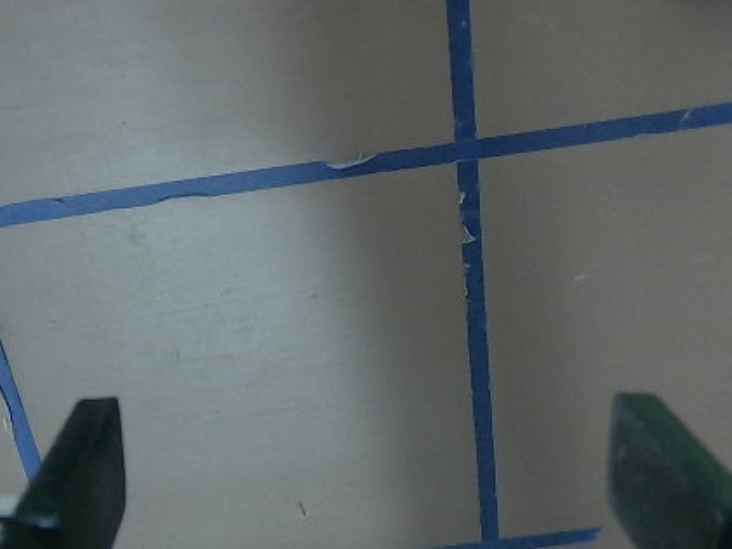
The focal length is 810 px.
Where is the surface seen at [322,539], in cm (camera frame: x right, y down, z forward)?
(-2.5, 14.8, 46.7)

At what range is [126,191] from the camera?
1.204ft

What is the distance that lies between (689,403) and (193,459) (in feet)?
0.866

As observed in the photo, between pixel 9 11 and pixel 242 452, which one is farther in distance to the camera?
pixel 242 452

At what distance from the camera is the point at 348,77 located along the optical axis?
35.4cm

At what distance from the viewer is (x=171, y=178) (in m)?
0.366

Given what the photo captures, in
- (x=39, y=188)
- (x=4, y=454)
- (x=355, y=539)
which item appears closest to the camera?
(x=39, y=188)

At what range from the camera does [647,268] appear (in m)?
0.411

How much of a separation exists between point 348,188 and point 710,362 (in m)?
0.213

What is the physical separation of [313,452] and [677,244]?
21.2 centimetres

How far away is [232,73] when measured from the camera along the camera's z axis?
348 millimetres

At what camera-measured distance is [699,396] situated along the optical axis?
44.8 cm

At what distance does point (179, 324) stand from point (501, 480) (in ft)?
0.645

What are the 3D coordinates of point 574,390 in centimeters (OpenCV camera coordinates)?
(10.8, 6.0, 43.8)

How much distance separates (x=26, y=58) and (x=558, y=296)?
0.897 ft

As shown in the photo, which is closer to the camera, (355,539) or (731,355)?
(731,355)

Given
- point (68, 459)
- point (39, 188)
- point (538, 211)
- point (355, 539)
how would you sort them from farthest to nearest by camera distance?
point (355, 539) → point (538, 211) → point (39, 188) → point (68, 459)

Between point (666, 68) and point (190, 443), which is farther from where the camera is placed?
point (190, 443)

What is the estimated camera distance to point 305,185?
374mm

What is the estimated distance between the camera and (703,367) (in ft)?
1.443

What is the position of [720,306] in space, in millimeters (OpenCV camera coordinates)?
(177, 16, 424)

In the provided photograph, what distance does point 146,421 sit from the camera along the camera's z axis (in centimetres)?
42.2

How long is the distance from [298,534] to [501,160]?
23.7 centimetres
